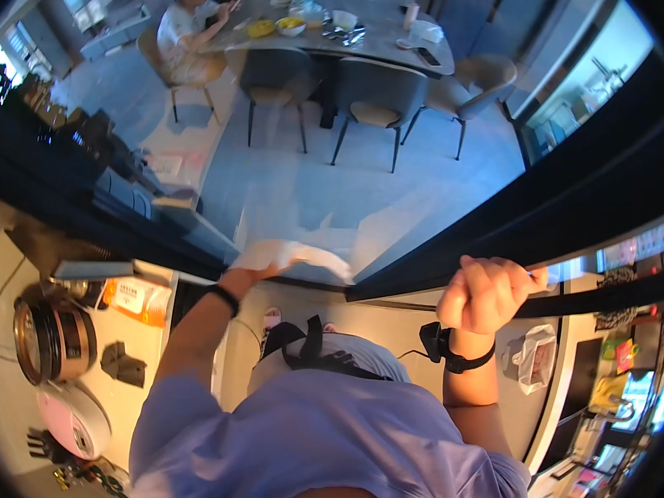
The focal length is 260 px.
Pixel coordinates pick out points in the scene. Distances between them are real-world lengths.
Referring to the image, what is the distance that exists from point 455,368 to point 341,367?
0.174 metres

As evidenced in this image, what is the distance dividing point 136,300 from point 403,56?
134.0 centimetres

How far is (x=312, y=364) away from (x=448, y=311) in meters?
0.246

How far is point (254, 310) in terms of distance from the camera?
48.61 inches

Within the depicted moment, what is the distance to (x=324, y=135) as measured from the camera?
61.48 inches

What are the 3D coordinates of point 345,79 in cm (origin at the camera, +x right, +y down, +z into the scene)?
(7.0, -76.6, 97.4)

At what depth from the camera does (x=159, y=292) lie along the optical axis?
0.547m

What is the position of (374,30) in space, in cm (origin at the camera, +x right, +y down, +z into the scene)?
(21.9, -102.5, 86.6)

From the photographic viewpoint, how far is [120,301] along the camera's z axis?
0.519 meters

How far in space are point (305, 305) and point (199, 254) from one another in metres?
0.610

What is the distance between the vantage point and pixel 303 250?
472 millimetres

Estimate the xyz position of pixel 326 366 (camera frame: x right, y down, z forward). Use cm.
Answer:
(-0.6, 18.3, 37.2)

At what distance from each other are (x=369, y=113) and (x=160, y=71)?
4.534ft

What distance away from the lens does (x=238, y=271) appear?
0.463 m

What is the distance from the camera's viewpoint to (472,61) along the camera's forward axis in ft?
4.128

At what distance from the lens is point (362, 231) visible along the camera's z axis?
54.23 inches

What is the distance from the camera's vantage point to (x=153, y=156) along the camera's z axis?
2.087 ft

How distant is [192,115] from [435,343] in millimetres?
2013
